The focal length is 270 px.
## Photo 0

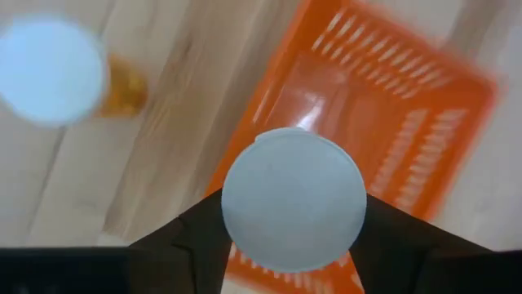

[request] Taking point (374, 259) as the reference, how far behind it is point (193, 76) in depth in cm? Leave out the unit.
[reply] 10.2
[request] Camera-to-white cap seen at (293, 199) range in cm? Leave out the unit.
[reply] 8.2
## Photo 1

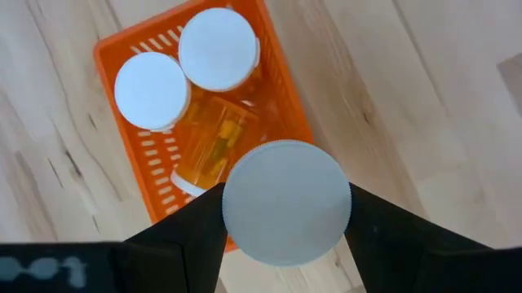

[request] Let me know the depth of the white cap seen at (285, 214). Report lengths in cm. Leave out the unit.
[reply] 9.3
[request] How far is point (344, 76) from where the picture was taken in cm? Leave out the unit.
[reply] 20.2
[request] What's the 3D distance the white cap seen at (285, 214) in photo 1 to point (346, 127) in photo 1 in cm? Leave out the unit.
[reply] 13.1
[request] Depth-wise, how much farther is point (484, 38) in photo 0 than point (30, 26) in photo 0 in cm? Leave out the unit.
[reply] 8.4
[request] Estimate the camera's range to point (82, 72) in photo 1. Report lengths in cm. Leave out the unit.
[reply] 23.1
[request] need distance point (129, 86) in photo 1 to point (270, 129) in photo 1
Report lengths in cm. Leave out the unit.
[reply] 10.4
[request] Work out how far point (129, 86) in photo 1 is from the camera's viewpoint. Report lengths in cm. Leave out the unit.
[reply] 15.3
